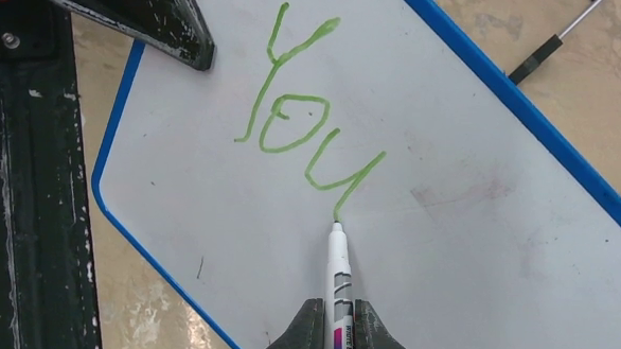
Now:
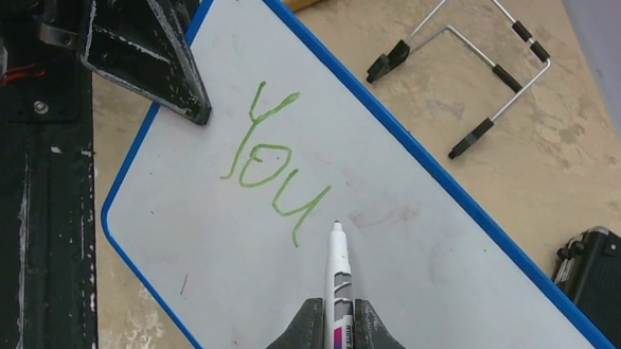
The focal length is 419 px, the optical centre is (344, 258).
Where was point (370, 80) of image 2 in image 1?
out of view
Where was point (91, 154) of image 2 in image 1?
[76, 97]
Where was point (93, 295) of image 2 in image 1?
[90, 264]
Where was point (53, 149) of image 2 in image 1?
[31, 92]
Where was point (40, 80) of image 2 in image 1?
[6, 4]
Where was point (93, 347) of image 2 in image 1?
[94, 322]
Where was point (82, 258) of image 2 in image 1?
[74, 221]
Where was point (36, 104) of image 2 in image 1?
[5, 37]
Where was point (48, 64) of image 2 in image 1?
out of view
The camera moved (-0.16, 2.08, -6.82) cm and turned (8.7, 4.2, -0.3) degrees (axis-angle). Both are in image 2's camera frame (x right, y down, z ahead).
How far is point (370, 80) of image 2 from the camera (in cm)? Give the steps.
Same point in image 1: out of view, so can't triangulate
Depth by eye ≈ 54.8 cm
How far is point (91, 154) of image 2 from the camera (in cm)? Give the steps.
Same point in image 1: (76, 97)
Lens distortion: small
Without the rotation = (76, 97) rotated by (-8.7, -4.2, 0.3) degrees = (45, 159)
Parallax in x = 45 - 91 = -46 px
Pixels from centre = 45 - 344 = -299 px
Depth = (focal length × move right - pixels from centre × move ahead) / parallax = (419 × (-0.16) - (-299) × (-6.82)) / (-46) = (-67.04 - 2039.18) / (-46) = -2106.22 / (-46) = 45.8 cm
